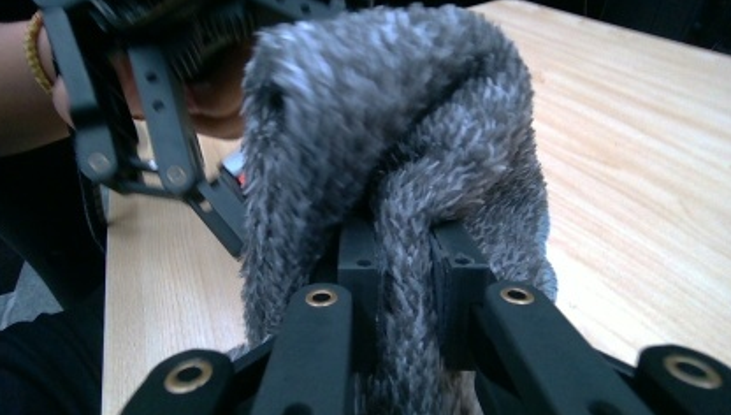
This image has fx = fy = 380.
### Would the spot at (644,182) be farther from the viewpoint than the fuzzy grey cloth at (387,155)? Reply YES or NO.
YES

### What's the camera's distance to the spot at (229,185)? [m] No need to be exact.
0.12

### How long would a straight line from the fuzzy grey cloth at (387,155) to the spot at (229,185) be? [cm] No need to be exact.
6

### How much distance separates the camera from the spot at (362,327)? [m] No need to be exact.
0.07

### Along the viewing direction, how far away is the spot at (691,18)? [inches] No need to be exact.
52

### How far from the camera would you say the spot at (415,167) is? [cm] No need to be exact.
9

